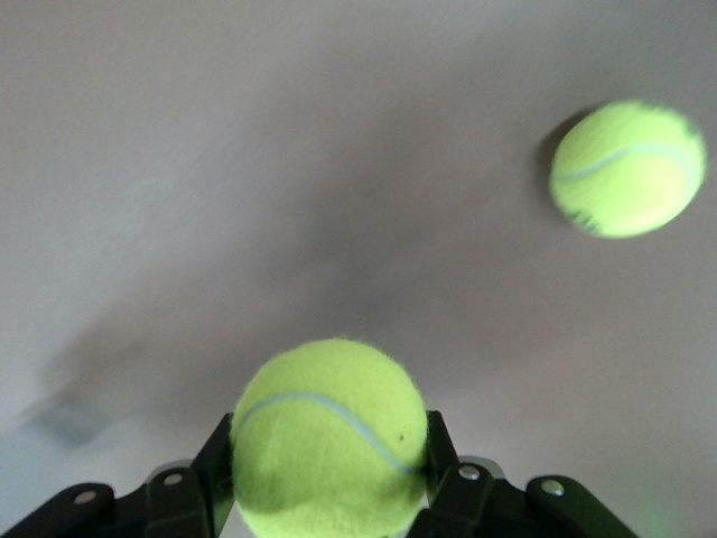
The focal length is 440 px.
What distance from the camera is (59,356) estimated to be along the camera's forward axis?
0.422 m

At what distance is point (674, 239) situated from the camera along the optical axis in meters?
0.274

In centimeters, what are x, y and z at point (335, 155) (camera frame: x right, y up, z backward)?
(-1.6, 7.4, -27.6)

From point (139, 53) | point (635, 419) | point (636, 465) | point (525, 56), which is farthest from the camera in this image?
point (636, 465)

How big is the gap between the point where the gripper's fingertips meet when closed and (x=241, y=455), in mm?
44

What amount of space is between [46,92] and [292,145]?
0.545 feet

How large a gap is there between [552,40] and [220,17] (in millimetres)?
183

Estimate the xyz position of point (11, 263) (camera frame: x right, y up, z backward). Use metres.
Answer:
(-0.297, 0.006, -0.365)

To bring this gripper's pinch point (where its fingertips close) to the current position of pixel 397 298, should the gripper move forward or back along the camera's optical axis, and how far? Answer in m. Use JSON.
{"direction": "forward", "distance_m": 0.165}

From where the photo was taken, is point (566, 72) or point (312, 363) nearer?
point (312, 363)

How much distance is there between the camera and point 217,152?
0.286 m

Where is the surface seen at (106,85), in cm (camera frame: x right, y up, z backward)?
(-16.1, 11.7, -27.2)

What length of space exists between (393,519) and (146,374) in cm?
37.0

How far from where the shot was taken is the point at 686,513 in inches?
16.40

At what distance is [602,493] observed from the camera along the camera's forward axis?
41.9 centimetres

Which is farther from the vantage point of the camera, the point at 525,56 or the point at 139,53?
the point at 139,53

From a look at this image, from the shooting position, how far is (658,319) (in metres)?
0.306

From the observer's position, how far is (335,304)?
1.114ft

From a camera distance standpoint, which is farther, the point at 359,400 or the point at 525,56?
the point at 525,56

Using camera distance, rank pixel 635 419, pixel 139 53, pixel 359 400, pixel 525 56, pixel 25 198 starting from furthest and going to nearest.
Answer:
pixel 635 419
pixel 25 198
pixel 139 53
pixel 525 56
pixel 359 400

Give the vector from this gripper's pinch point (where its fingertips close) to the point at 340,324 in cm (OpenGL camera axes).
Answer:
(-0.6, 1.6, -18.6)

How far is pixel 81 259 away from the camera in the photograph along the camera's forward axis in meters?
0.353

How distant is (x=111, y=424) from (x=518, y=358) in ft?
1.415

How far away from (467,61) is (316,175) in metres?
0.113

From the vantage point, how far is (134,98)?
27.4 centimetres

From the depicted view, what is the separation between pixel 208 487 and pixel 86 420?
17.98 inches

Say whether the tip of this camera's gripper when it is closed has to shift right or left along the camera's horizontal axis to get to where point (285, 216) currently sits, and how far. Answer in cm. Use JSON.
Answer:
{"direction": "left", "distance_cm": 4.3}
